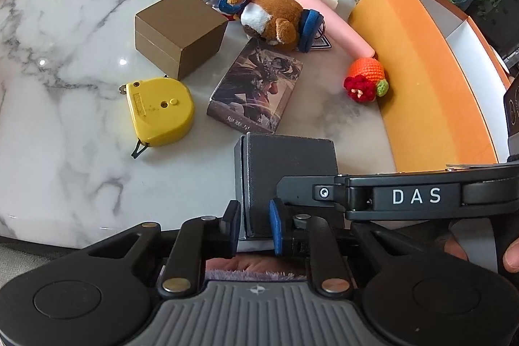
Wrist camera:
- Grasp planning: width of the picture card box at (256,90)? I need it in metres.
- 0.055 metres
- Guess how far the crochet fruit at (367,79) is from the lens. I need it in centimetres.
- 25.6 centimetres
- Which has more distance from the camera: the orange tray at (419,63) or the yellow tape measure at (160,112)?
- the orange tray
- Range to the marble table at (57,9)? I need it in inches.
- 8.5 inches
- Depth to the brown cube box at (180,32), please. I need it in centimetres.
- 19.1 centimetres
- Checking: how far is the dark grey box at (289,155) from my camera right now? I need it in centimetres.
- 18.1 centimetres
